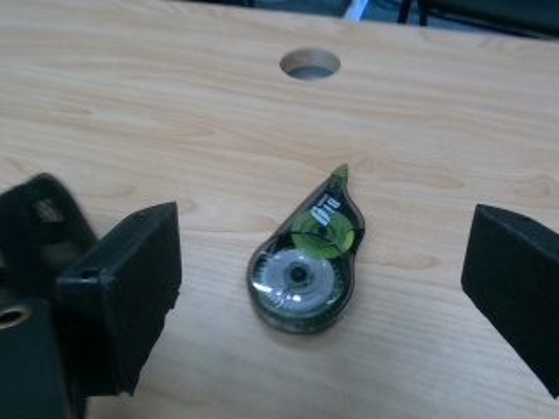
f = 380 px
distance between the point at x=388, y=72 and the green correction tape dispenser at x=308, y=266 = 19.7 centimeters
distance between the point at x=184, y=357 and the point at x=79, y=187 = 13.1 centimeters
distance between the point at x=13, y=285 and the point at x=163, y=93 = 19.5 centimeters
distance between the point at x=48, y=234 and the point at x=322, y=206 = 12.2 centimeters
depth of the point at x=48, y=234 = 14.4 centimeters
